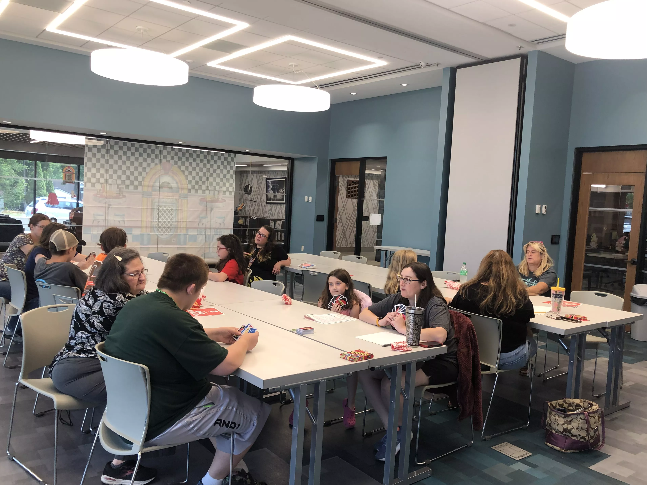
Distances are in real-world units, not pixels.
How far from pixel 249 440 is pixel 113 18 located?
17.3ft

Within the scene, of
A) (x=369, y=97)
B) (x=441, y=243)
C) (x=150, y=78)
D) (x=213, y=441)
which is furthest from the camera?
(x=369, y=97)

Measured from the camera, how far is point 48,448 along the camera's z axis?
2881 millimetres

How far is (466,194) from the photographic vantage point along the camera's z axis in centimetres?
703

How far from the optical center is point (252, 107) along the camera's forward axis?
8.94m

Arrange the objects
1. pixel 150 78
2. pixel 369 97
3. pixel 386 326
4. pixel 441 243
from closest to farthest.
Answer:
pixel 386 326
pixel 150 78
pixel 441 243
pixel 369 97

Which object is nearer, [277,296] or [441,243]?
[277,296]

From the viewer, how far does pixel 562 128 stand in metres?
6.75

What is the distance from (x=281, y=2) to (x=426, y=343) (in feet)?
12.4

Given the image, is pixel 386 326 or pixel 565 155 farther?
pixel 565 155

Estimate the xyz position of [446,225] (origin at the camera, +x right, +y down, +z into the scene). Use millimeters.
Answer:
(1749, -239, 7322)

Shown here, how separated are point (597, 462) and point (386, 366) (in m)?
1.59

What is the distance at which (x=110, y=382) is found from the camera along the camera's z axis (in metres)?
2.12

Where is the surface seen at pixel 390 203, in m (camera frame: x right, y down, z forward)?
(1.16, -0.67, 8.95)

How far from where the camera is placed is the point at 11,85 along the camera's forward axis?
675 cm

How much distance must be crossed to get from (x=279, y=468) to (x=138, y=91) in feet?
21.5

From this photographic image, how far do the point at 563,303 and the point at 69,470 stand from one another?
11.5ft

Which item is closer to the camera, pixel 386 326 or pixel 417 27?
pixel 386 326

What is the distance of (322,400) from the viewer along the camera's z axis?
2304 mm

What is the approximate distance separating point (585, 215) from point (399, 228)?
9.64 ft

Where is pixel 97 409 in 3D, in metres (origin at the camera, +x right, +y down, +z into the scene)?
(-1.54, 1.14, 3.54)

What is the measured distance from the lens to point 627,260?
6.43 meters

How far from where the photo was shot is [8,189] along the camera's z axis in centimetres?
748
